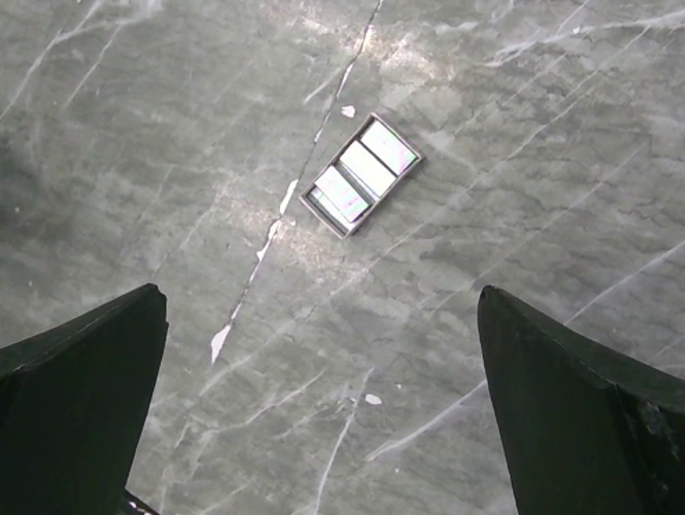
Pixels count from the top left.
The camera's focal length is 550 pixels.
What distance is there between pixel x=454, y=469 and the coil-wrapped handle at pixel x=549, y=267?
not visible
I need the actual distance from the counter at pixel x=552, y=67 to pixel x=671, y=236, not the on-screen one.
8.8 centimetres
Who's farther from the camera here, pixel x=190, y=367 or pixel x=140, y=335?
pixel x=190, y=367
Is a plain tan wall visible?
no
What's the 3D distance pixel x=462, y=253 to pixel x=70, y=89?
23.1 centimetres
